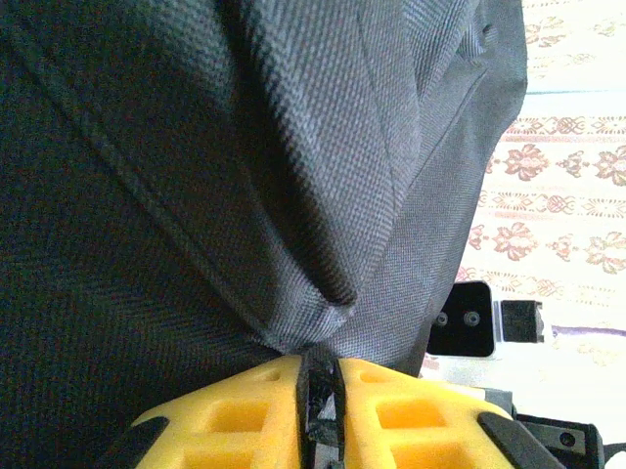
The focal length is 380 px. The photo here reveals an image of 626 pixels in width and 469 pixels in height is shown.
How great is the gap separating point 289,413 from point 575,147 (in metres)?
0.737

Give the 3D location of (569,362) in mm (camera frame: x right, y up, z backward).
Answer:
(391, -198, -582)

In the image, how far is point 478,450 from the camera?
2.16 inches

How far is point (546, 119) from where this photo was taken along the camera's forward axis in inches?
25.92

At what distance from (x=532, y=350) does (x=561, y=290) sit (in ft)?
1.605

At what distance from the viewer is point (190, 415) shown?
6.5 centimetres

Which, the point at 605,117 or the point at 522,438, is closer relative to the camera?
the point at 522,438

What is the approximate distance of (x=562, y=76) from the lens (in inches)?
24.31

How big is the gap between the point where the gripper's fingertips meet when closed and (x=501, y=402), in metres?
0.098

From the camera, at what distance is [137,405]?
0.073 metres

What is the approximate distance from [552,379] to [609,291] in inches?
6.35

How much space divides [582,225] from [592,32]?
28.1 centimetres

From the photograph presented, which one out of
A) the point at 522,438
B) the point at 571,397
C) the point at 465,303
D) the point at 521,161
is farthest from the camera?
the point at 521,161

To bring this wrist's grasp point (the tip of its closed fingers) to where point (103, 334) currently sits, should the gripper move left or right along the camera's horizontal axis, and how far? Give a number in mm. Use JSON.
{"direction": "left", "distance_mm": 39}

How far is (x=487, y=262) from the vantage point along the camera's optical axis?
0.660 metres

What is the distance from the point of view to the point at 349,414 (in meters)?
0.067

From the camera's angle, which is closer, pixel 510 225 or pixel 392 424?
pixel 392 424

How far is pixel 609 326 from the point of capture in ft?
1.864

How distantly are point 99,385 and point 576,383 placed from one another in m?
0.697

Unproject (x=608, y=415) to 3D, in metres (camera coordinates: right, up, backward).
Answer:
(0.427, -0.264, -0.552)

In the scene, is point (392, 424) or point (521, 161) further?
point (521, 161)

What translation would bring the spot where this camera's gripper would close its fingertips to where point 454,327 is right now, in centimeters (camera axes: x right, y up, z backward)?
(7.6, -1.8, -12.0)

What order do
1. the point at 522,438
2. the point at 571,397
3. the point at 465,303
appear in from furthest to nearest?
the point at 571,397, the point at 465,303, the point at 522,438

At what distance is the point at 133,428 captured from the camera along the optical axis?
2.42 inches

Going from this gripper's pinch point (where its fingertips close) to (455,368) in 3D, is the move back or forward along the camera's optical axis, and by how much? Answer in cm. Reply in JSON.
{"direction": "forward", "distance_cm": 12.0}

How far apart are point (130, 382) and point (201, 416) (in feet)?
0.052

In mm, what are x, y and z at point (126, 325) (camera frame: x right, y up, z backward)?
(-34, -16, -69)
